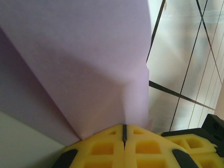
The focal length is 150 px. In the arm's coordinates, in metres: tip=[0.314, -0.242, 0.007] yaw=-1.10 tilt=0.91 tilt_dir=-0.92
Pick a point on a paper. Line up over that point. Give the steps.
Paper: pixel (77, 52)
Where the gripper would land: (119, 129)
Error right in the picture: about -0.025 m
Error up in the picture: about 0.052 m
Picture right, in the arm's axes = (cos(yaw), sin(yaw)) = (cos(-1.10), sin(-1.10)) = (0.454, -0.891)
Picture up, in the arm's axes = (-sin(yaw), cos(yaw)) = (0.891, 0.454)
Move = error right * picture right + error up * picture up = -0.025 * (0.454, -0.891) + 0.052 * (0.891, 0.454) = (0.035, 0.046) m
Target = tip + move = (0.314, -0.242) + (0.035, 0.046) = (0.349, -0.196) m
Length of the move = sqrt(0.035^2 + 0.046^2) = 0.058 m
Lined up to begin with (within 0.02 m)? 0.058 >= 0.02, so no
